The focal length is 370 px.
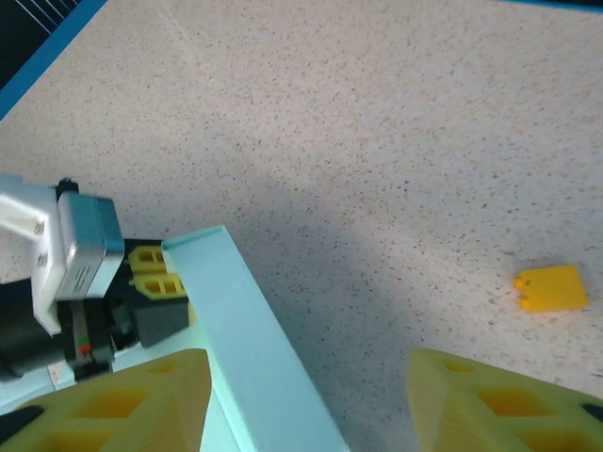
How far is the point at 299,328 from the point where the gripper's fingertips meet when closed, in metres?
0.237

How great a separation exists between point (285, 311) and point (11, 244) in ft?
1.212

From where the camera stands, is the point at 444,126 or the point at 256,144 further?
the point at 256,144

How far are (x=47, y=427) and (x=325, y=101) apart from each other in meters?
0.406

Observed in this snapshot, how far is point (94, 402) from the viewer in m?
0.070

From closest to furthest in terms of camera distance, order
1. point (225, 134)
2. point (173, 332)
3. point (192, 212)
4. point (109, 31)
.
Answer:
point (173, 332) < point (192, 212) < point (225, 134) < point (109, 31)

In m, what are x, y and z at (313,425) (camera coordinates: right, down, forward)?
(0.005, 0.092, 0.173)

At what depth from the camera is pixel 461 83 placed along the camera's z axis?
15.05 inches

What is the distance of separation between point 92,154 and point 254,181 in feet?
0.801

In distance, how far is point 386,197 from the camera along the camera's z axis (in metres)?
0.353

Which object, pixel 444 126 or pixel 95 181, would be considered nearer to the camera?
pixel 444 126

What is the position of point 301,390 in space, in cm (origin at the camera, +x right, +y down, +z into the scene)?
(-0.1, 8.0, 18.3)

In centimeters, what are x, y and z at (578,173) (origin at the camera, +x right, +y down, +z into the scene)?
(23.9, -4.9, 31.6)

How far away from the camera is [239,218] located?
1.260 ft

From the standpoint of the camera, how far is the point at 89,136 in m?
0.498

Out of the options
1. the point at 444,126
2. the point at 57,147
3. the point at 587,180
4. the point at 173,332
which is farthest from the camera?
the point at 57,147

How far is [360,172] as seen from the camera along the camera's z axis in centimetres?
37.0

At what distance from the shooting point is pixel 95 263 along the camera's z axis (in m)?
0.177

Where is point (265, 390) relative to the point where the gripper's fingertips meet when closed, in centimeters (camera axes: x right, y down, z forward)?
(-2.0, 4.4, 8.6)

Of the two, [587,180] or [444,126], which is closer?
[587,180]

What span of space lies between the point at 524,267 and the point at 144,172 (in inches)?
16.23

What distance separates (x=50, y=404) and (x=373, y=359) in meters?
0.267

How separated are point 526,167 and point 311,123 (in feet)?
0.712

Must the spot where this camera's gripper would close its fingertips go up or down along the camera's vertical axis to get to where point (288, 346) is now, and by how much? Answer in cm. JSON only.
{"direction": "down", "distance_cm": 2.7}

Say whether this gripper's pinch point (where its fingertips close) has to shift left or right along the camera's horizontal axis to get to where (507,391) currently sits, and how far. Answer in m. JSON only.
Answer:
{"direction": "right", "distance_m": 0.038}

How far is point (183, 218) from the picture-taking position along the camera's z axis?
402 millimetres

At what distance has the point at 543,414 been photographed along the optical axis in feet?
0.203
